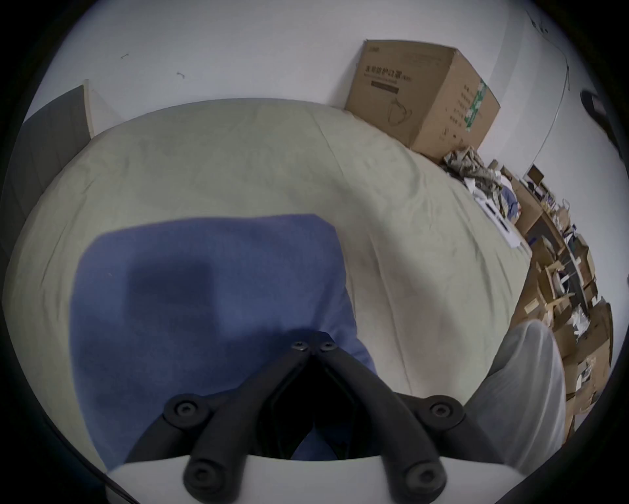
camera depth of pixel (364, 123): 67.1 cm
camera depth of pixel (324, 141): 37.5 cm
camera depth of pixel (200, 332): 10.7 cm
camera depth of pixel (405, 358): 13.4 cm
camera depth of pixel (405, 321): 15.5 cm
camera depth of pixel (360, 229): 21.3 cm
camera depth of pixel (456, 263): 22.6 cm
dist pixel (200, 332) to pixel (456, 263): 31.7 cm
